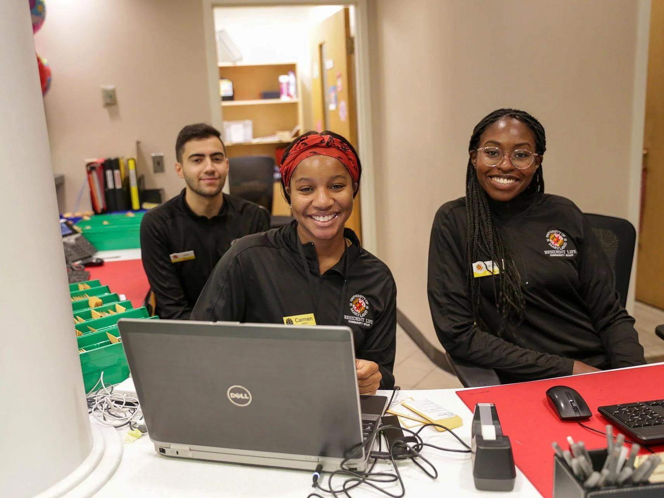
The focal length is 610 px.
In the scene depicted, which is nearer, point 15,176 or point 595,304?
point 15,176

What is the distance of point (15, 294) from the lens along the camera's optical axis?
1.09 metres

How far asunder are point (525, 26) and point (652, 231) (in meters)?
2.06

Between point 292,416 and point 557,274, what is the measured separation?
1176 millimetres

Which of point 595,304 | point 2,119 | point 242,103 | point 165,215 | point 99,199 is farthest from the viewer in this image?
point 242,103

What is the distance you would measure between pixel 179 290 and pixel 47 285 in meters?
1.49

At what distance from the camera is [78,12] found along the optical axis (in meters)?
3.94

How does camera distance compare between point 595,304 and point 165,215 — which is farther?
point 165,215

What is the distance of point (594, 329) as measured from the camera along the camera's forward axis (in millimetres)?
2026

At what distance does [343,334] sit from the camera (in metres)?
1.04

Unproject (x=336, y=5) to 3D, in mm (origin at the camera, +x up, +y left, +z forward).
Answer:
(1756, -31, 4371)

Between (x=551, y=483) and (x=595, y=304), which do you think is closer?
(x=551, y=483)

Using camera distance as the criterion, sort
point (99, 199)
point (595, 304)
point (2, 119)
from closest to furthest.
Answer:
point (2, 119) < point (595, 304) < point (99, 199)

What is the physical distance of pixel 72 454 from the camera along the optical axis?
1.21 meters

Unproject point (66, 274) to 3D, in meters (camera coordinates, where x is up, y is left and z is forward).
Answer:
(-0.05, 0.53, 1.22)

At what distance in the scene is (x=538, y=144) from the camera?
6.57ft

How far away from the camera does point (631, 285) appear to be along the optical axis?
309 cm

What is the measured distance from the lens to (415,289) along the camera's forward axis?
392 cm

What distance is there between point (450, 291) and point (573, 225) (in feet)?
1.64

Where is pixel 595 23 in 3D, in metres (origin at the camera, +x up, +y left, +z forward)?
(1.04, -1.22, 2.80)

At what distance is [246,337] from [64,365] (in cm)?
40

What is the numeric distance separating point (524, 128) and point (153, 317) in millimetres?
1324

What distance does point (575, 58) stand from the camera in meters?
2.87
